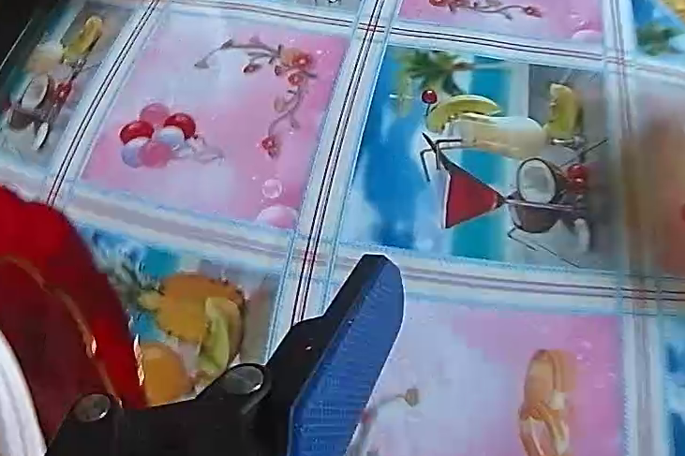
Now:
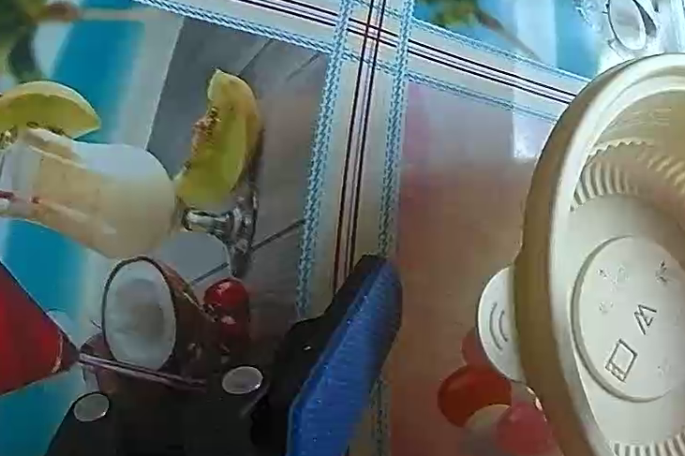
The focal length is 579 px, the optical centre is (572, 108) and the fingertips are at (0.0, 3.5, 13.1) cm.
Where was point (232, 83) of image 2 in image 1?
[561, 88]
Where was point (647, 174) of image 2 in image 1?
out of view
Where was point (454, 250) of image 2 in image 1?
[679, 149]
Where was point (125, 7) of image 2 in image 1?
[496, 62]
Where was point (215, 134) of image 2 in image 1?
[559, 108]
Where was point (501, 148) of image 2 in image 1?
out of view
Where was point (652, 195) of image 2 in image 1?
out of view
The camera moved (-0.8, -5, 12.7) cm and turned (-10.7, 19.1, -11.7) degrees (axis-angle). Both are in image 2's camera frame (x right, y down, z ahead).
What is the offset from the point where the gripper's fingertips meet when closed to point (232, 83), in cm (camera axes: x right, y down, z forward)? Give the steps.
Match in image 1: (561, 88)
Lens distortion: too large to triangulate
Estimated depth ≈ 13.2 cm
Right of the camera ≈ -8.8 cm
Down from the camera ≈ -0.6 cm
From the fingertips = (right, down, depth) - fingertips = (-8.8, -0.6, 13.2) - (0.0, 3.5, 13.1) = (-8.8, -4.1, 0.1) cm
Between the fingers? no
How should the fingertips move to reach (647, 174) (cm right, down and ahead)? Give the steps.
Match in image 1: out of view, so can't triangulate
Estimated depth ≈ 20.1 cm
Right of the camera = (x - centre x) * depth / focal length = (647 - 572) * 20.1 / 579 = 2.6 cm
Down from the camera = (y - centre y) * depth / focal length = (174 - 108) * 20.1 / 579 = 2.3 cm
From the fingertips = (right, down, depth) - fingertips = (2.6, 2.3, 20.1) - (0.0, 3.5, 13.1) = (2.6, -1.2, 7.0) cm
Between the fingers? no
